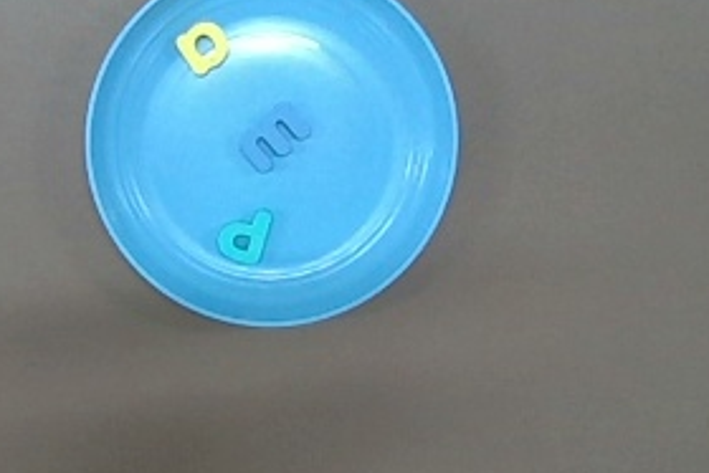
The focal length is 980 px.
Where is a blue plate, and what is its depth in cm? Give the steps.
Pixel: (269, 117)
Edges: (87, 140), (457, 140)
Apparent size = 457 - 87 = 370 px
Physical size: about 19.6 cm
Depth = focal length * physical size / apparent size = 980 * 19.6 / 370 = 51.9 cm
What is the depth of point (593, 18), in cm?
53.6
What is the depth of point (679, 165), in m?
0.552
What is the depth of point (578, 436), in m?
0.580
